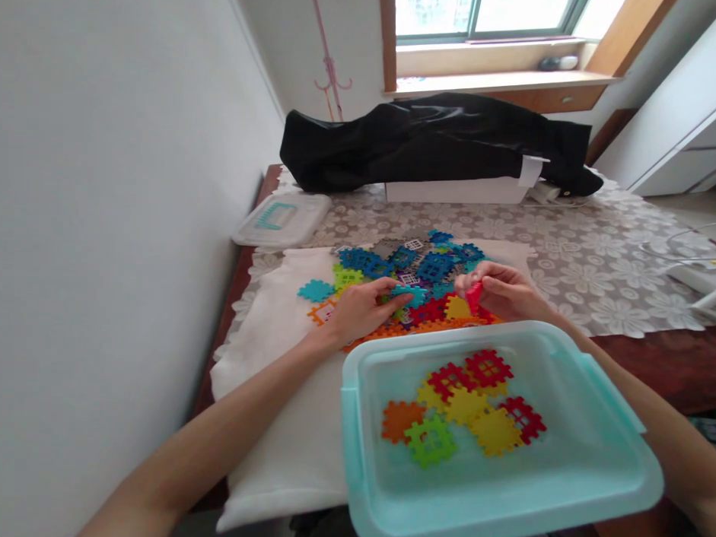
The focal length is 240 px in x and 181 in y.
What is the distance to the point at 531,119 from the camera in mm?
461

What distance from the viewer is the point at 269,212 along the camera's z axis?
63.3 cm

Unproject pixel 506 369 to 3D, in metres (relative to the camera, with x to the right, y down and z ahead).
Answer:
(0.204, 0.185, 0.309)

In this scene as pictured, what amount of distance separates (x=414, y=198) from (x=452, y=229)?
0.164 meters

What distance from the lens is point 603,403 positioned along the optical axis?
0.624 feet

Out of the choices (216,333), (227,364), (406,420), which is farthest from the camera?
(216,333)

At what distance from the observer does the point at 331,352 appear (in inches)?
12.80

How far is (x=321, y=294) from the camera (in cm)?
43.6

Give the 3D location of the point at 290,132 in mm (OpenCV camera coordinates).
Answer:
(-155, -424, 586)

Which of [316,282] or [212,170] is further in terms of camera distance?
[212,170]

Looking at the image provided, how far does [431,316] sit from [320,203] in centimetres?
46.9

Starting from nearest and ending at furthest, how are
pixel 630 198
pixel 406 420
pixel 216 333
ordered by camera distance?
1. pixel 406 420
2. pixel 216 333
3. pixel 630 198

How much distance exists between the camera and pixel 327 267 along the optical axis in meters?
0.476

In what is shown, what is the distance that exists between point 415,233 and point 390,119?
0.312 m

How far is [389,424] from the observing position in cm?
29.6

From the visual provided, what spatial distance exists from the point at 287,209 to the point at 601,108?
2512mm

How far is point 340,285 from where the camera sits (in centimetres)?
44.3

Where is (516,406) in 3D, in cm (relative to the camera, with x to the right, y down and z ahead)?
(20.4, 23.6, 28.8)

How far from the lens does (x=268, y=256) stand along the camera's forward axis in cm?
53.1

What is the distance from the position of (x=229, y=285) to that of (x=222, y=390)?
241 millimetres

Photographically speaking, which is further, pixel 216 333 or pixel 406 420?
pixel 216 333

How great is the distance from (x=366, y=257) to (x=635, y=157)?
2.380 metres

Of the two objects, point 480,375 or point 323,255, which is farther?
point 323,255
